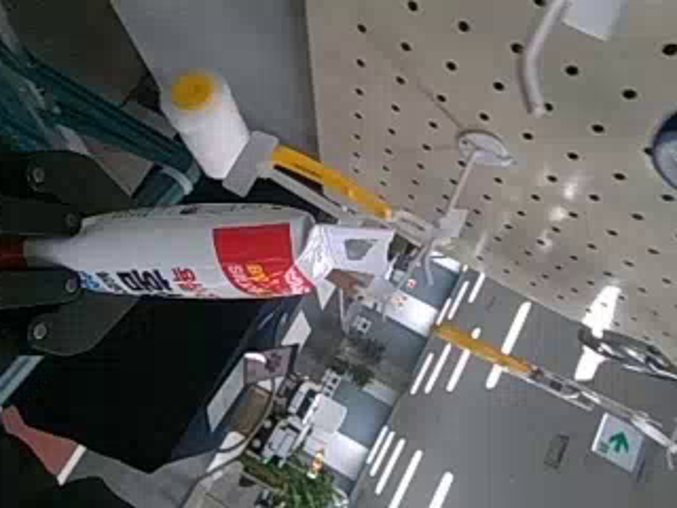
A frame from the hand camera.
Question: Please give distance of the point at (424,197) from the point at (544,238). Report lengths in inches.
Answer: 4.2

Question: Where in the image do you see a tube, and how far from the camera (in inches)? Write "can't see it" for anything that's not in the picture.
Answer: (180,255), 4.1 inches

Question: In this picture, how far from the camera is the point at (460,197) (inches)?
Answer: 15.1

